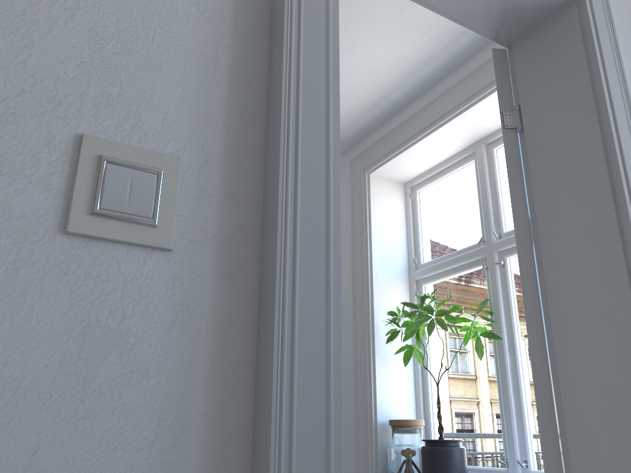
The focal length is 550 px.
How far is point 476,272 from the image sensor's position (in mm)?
3135

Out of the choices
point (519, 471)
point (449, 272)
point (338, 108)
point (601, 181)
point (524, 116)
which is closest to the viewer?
point (338, 108)

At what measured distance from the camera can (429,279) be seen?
11.3ft

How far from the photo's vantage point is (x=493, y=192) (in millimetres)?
3094

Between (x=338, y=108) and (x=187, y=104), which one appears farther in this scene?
(x=338, y=108)

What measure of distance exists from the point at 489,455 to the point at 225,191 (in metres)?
2.60

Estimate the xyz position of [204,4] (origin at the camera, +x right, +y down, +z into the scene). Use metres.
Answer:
(-0.17, -0.35, 0.82)

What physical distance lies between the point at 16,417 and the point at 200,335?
21 cm

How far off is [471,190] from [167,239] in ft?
9.38

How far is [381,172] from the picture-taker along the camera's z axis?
3616 mm

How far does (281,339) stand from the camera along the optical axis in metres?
0.67

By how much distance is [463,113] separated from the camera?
295 centimetres

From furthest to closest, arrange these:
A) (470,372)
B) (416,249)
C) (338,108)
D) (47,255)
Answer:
1. (416,249)
2. (470,372)
3. (338,108)
4. (47,255)

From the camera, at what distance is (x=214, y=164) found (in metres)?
0.75

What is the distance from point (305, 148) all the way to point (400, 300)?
2.79 m

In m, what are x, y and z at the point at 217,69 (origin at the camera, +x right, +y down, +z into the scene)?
(-0.14, -0.25, 0.80)

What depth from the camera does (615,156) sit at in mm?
1243

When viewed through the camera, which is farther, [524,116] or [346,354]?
[346,354]

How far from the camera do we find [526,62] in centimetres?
151

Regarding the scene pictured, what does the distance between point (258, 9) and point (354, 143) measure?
2.99 meters

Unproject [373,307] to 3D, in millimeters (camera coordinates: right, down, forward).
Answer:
(356, 408, 3341)

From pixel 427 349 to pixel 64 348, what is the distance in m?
2.98

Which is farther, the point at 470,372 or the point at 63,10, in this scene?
the point at 470,372
